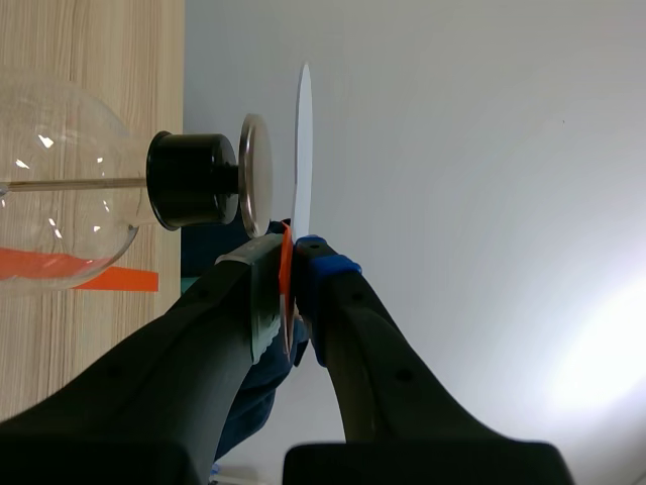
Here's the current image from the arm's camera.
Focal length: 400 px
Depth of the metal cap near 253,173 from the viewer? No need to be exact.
Roughly 6 in
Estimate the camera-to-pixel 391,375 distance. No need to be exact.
Roughly 3 in
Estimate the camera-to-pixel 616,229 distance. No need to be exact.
Roughly 43 in
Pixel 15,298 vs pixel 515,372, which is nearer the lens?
Pixel 15,298
